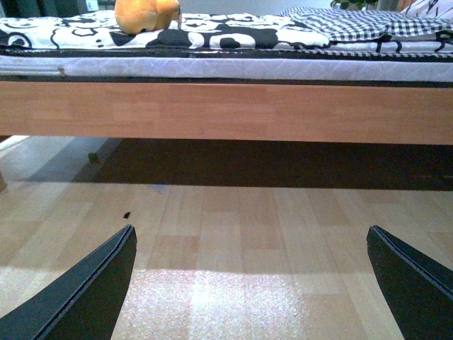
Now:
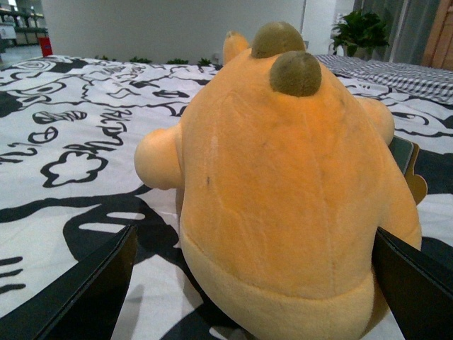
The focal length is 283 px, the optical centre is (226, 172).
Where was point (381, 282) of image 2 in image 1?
on the gripper
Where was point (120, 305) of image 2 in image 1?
on the gripper
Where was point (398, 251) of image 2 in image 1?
on the gripper
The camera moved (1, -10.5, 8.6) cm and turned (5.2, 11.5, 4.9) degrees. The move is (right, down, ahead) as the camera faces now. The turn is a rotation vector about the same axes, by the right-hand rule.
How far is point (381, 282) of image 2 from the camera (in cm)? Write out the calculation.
Match in image 1: it moves with the camera, so can't triangulate
Depth by eye ≈ 8.9 cm
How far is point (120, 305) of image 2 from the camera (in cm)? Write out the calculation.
Match in image 1: it moves with the camera, so can't triangulate
Depth by eye ≈ 8.9 cm
